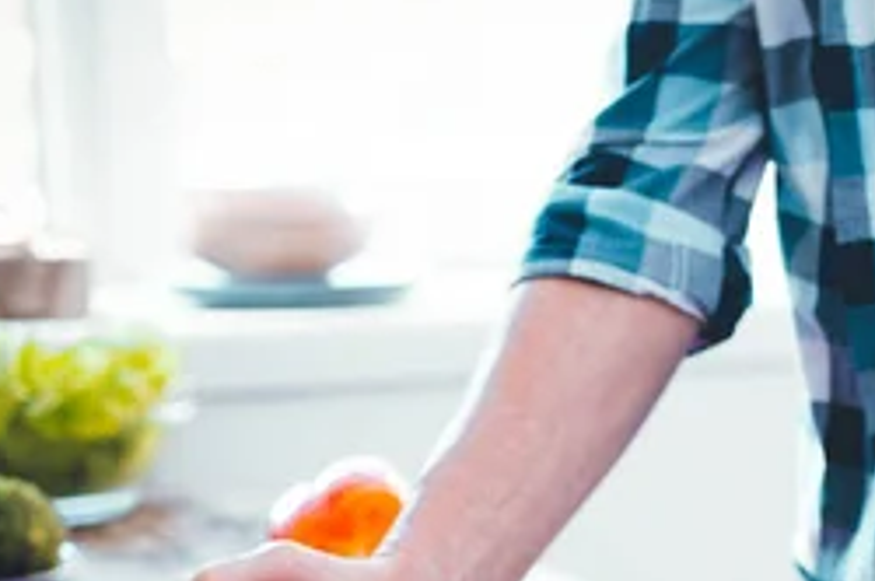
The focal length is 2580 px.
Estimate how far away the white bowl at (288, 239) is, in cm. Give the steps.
Edge pixels: (191, 232), (365, 232)
Real size ~ 17.7 cm
Size in the image = 365 - 191 = 174 px
Depth = focal length * real size / size in the image = 2580 * 17.7 / 174 = 262.4 cm
